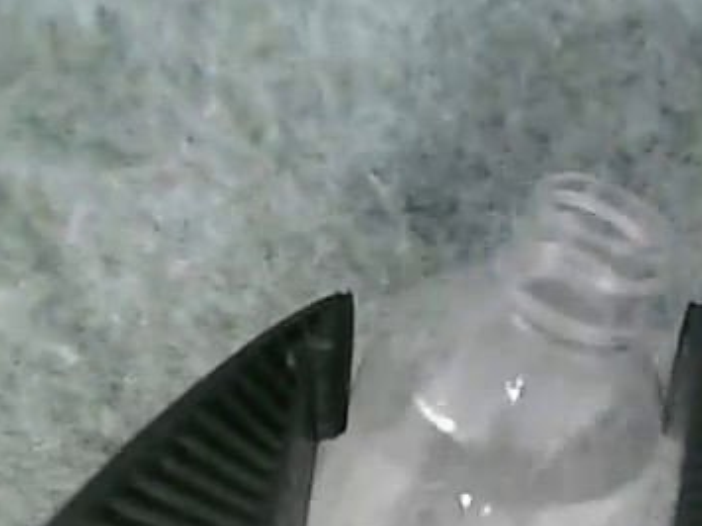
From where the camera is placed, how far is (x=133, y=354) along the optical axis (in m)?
0.153

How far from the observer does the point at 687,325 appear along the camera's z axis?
0.127 metres

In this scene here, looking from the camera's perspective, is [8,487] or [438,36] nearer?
[438,36]

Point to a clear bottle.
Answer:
(489, 471)

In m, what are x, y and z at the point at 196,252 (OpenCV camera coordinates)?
(-0.024, -0.002, 0.142)

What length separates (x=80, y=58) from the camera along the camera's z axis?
129mm

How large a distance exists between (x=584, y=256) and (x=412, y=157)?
0.030m

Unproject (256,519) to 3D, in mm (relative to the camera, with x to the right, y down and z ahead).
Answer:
(-10, 26, 97)

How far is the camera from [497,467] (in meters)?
0.138

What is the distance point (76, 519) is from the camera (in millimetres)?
93

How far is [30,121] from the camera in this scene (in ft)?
0.441

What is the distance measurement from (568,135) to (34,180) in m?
0.079

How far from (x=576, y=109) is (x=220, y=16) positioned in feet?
0.167

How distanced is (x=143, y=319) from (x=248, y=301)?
0.058 ft

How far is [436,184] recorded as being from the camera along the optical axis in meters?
0.130

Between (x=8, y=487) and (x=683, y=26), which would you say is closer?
(x=683, y=26)

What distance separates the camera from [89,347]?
0.154 m
